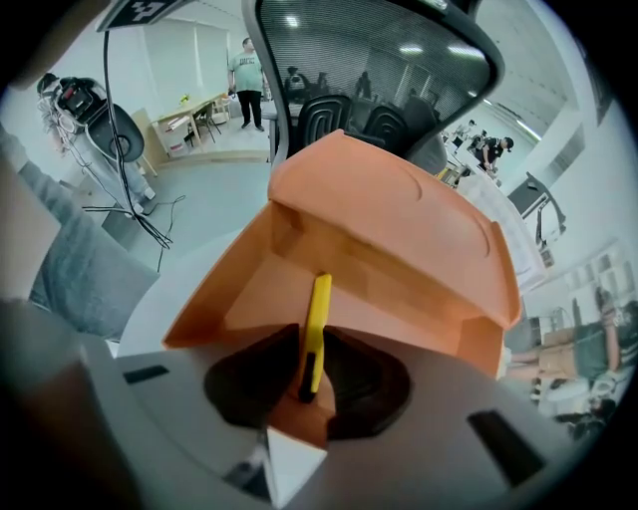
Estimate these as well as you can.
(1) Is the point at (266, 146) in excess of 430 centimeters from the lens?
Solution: no
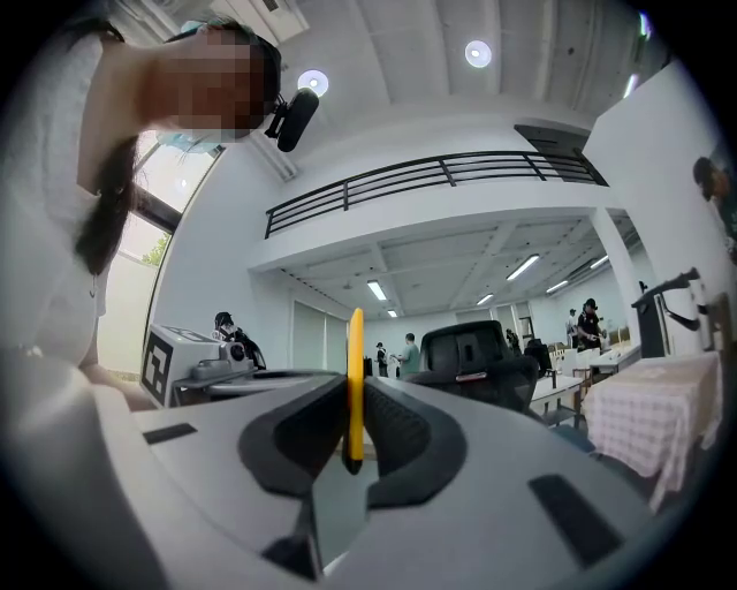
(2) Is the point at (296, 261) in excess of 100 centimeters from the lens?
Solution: yes
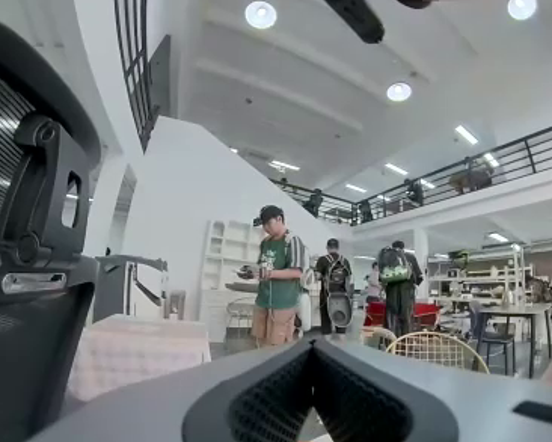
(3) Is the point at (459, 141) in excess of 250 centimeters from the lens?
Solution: yes
